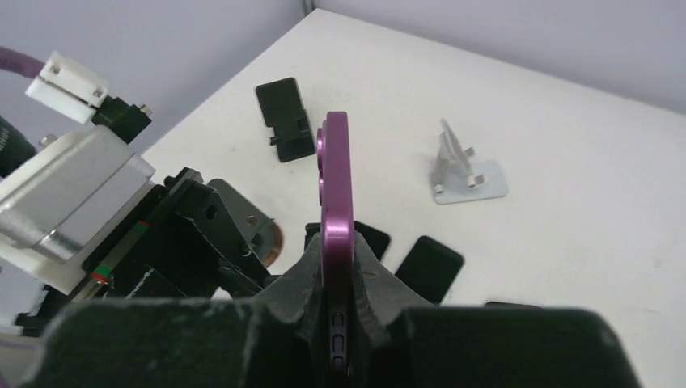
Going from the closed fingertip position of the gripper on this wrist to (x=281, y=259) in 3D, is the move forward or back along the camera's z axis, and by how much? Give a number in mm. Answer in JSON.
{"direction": "forward", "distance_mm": 373}

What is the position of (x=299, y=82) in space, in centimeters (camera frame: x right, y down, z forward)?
(-9.2, -24.2, 73.8)

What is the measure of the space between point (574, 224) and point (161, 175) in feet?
2.255

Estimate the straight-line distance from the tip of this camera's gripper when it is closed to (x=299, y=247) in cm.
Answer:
38.9

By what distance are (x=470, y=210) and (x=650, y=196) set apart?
0.250 m

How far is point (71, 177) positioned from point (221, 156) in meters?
0.571

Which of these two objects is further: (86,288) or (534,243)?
(534,243)

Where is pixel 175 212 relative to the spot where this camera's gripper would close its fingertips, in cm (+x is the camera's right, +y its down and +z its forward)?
(-7.9, -1.0, 1.7)

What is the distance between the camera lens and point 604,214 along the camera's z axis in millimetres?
485

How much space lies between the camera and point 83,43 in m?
0.598

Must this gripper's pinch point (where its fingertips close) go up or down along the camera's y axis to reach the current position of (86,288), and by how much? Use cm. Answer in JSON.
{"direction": "down", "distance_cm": 2.1}

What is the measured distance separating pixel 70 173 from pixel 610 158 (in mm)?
654

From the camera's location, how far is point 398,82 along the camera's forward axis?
0.693 metres

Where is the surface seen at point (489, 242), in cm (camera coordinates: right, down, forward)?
(20.5, 6.3, 48.8)

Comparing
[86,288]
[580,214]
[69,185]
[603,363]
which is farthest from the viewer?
[580,214]

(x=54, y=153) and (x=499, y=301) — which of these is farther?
(x=499, y=301)

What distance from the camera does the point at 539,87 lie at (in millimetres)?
633

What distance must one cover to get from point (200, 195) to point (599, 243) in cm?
51.2

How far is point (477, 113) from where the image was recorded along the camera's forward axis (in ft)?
2.030

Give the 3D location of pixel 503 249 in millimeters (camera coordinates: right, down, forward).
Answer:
(221, 72, 480)

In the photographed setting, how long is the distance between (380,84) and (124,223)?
2.024ft

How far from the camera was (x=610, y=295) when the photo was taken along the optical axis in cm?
43.0

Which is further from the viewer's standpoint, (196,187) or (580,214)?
(580,214)

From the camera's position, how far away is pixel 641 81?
56.8cm

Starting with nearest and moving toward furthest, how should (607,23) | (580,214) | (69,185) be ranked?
(69,185)
(580,214)
(607,23)

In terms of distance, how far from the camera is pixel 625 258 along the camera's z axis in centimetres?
45.0

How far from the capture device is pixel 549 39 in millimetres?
614
